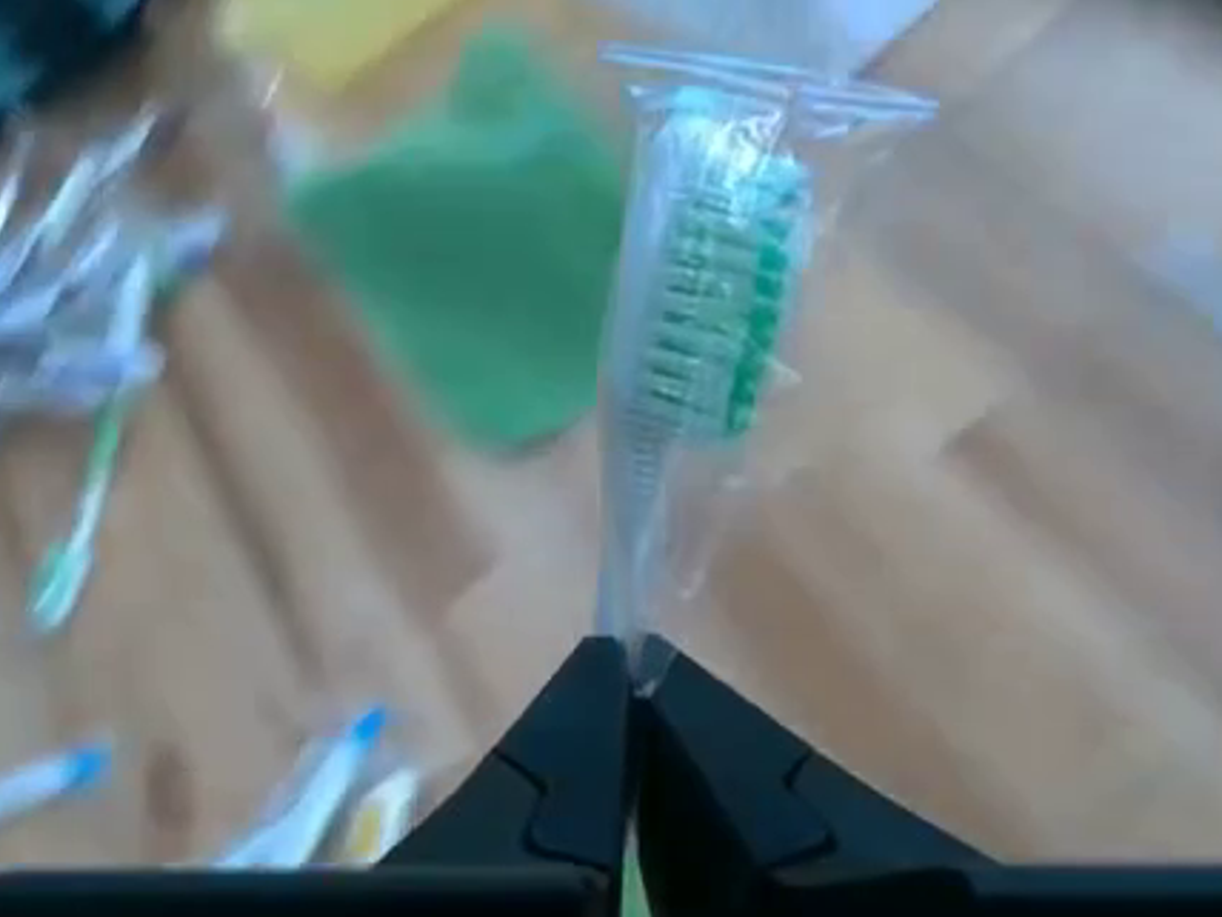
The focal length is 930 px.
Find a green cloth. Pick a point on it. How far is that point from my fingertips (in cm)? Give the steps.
Where the fingertips would meet: pixel (636, 668), depth ≈ 10.9 cm
Green cloth: pixel (461, 227), depth ≈ 37.0 cm
Ahead = object depth - fingertip depth = 37.0 - 10.9 = 26.1 cm
Right of the fingertips ≈ -4.5 cm
Down from the fingertips ≈ -13.1 cm
Distance = √(ahead² + right² + down²) = √(26.1² + (-4.5)² + (-13.1)²) = 29.5 cm
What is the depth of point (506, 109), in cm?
38.2
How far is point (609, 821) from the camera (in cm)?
6.4
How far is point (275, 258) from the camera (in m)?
0.428
